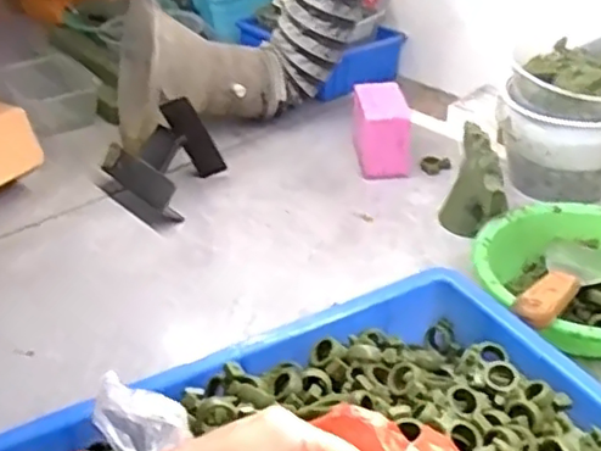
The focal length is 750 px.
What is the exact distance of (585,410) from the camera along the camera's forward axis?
555mm

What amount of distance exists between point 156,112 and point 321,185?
227 mm

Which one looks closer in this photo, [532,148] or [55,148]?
[532,148]

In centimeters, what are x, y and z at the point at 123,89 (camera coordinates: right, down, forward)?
(-26.2, -20.0, 110.4)

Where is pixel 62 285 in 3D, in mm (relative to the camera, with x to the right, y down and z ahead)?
(-254, 64, 797)

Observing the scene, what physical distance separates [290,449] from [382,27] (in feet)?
3.305

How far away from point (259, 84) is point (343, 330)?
1.648 feet

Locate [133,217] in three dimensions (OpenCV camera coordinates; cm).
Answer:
(-20.6, -1.0, 91.9)

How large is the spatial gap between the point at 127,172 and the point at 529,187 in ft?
1.621

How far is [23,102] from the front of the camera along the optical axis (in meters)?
1.133

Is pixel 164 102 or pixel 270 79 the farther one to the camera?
pixel 270 79

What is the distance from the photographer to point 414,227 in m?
0.875

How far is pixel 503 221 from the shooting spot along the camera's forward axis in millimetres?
777

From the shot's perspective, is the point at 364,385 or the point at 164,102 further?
the point at 164,102

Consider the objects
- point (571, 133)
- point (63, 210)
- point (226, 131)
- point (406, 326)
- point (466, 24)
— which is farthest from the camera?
point (466, 24)

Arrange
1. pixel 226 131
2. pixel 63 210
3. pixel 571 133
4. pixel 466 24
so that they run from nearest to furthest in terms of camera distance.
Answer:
pixel 571 133 → pixel 63 210 → pixel 226 131 → pixel 466 24

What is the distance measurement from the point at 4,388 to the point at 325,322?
301 mm

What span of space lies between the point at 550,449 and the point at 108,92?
833 mm

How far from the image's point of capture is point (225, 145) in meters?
1.051

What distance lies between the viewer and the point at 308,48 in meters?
1.020

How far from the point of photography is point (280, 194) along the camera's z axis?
0.907 meters

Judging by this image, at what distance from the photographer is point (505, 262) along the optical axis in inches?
30.22

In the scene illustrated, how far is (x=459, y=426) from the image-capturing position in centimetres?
50.4
